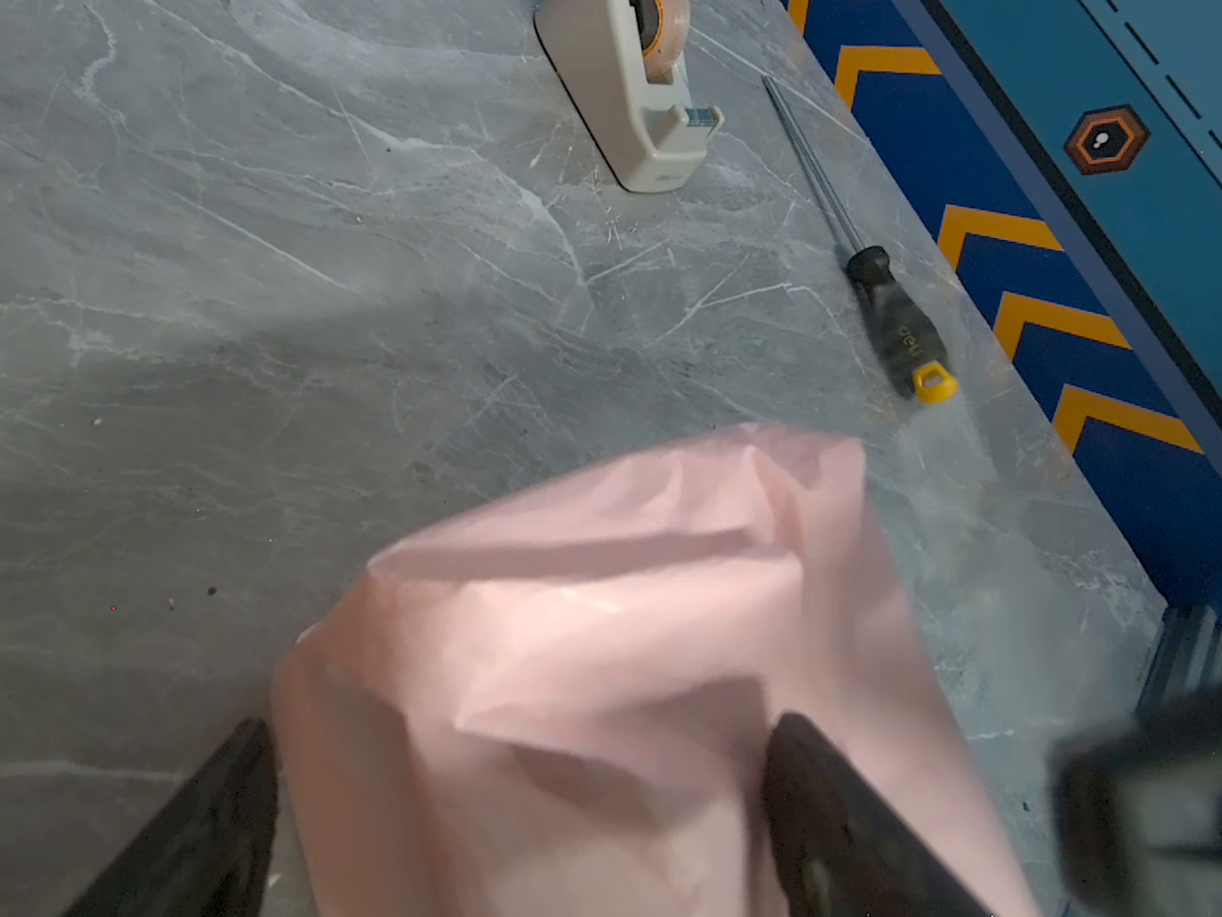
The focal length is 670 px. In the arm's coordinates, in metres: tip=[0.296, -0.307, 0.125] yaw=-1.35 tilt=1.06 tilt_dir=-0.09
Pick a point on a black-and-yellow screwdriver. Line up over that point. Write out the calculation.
Black-and-yellow screwdriver: pixel (907, 339)
Where the gripper would land: (517, 761)
Error right in the image ≈ 0.316 m
Error up in the image ≈ 0.210 m
Image right, in the arm's axes = (cos(yaw), sin(yaw)) = (cos(-1.35), sin(-1.35)) = (0.219, -0.976)
Image up, in the arm's axes = (-sin(yaw), cos(yaw)) = (0.976, 0.219)
Move = error right × image right + error up × image up = 0.316 × (0.219, -0.976) + 0.210 × (0.976, 0.219) = (0.274, -0.262) m
Goal = tip + move = (0.296, -0.307) + (0.274, -0.262) = (0.570, -0.569) m
Length of the move = √(0.274² + (-0.262)²) = 0.379 m
Lined up already (within 0.02 m)? 0.379 ≥ 0.02, so no
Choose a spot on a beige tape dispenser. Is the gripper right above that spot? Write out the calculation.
Beige tape dispenser: pixel (616, 12)
Where the gripper would land: (517, 761)
Error right in the image ≈ 0.094 m
Error up in the image ≈ 0.312 m
Image right, in the arm's axes = (cos(yaw), sin(yaw)) = (cos(-1.35), sin(-1.35)) = (0.219, -0.976)
Image up, in the arm's axes = (-sin(yaw), cos(yaw)) = (0.976, 0.219)
Move = error right × image right + error up × image up = 0.094 × (0.219, -0.976) + 0.312 × (0.976, 0.219) = (0.325, -0.023) m
Goal = tip + move = (0.296, -0.307) + (0.325, -0.023) = (0.621, -0.330) m
Length of the move = √(0.325² + (-0.023)²) = 0.326 m
Lined up (within 0.02 m)? 0.326 ≥ 0.02, so no
